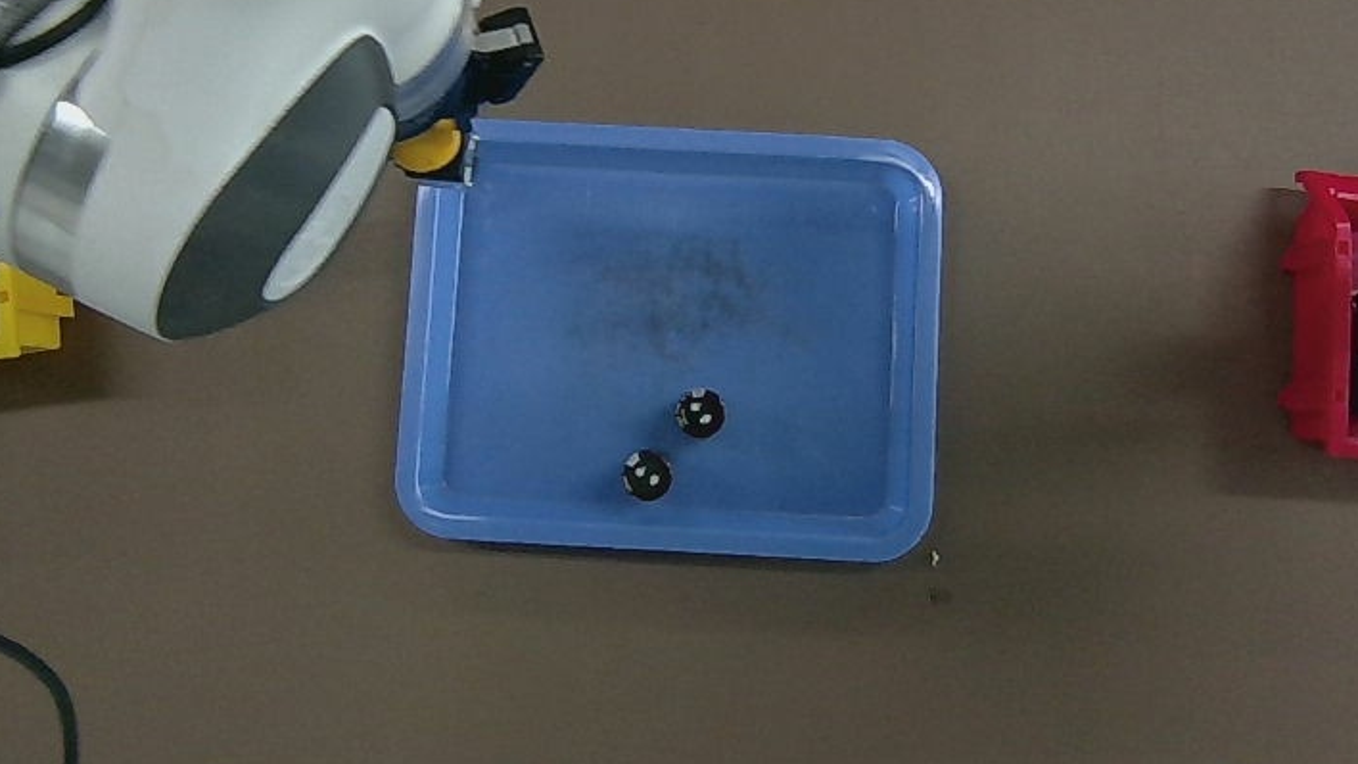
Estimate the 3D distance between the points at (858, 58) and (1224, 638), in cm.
43.8
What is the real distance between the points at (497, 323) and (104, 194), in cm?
49.6
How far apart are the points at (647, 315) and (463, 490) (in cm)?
16.2
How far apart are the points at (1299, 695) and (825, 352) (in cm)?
36.3
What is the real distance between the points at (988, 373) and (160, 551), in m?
0.543
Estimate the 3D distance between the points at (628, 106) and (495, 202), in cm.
10.8
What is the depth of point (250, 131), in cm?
37.7
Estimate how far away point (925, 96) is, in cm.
87.5
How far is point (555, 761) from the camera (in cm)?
81.8
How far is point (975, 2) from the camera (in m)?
0.878
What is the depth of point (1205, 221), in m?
0.855
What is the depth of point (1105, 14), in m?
0.878
